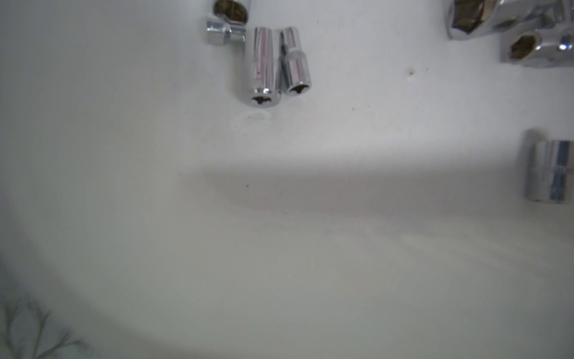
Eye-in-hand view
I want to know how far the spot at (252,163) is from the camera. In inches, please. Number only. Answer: 3.7
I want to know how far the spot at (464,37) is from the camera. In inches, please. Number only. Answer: 3.6
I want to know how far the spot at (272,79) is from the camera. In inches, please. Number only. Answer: 3.4
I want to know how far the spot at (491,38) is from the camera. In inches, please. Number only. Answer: 3.5
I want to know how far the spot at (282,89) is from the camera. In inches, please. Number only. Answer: 3.5
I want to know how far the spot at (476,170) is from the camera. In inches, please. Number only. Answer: 3.6
